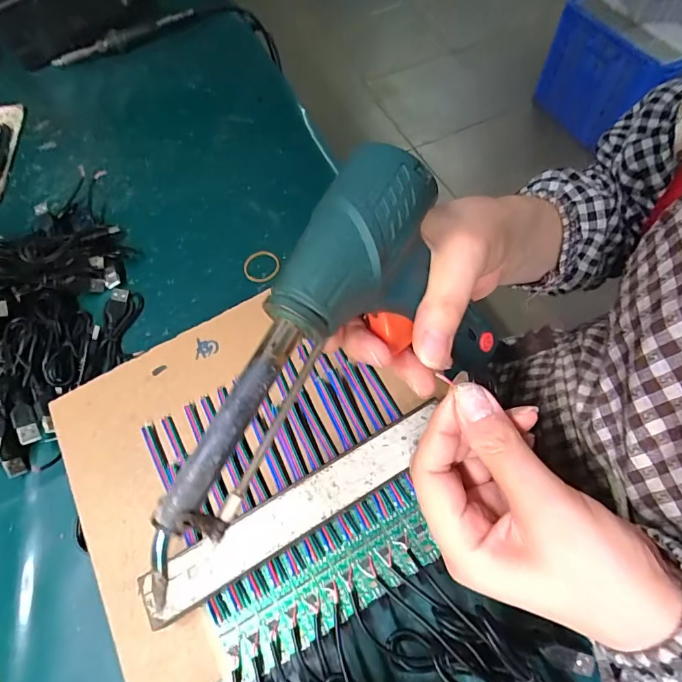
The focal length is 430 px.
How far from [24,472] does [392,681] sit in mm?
289

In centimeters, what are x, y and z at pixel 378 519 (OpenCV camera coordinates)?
(2.2, 10.6, 25.7)

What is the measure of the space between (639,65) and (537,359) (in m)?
1.38

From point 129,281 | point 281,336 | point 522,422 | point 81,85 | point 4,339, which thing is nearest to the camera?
point 281,336

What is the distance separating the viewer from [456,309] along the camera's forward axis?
7.75 inches

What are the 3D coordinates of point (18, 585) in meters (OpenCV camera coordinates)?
(-0.216, 0.163, 0.288)

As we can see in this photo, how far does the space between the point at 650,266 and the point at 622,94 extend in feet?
4.82

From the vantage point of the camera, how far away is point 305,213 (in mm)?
423

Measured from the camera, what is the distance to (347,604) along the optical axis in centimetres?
23.8

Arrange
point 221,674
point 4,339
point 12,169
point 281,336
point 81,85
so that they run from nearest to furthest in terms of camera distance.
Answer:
point 281,336
point 221,674
point 4,339
point 12,169
point 81,85

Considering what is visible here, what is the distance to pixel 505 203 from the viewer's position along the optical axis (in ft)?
0.79

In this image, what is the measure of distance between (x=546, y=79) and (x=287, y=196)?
4.622ft

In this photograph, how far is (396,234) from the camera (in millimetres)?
174

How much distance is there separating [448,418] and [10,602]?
31.2 cm

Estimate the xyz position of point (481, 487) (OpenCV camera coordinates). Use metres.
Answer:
(0.071, 0.074, 0.218)

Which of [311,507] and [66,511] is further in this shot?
[66,511]

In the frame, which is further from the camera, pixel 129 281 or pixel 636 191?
pixel 129 281

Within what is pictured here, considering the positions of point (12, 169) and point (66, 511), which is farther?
point (12, 169)

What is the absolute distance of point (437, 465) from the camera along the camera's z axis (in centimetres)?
19.8

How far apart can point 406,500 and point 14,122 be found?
1.968ft

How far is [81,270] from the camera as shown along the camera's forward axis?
14.50 inches

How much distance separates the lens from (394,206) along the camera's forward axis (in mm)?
173

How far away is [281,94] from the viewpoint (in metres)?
0.50
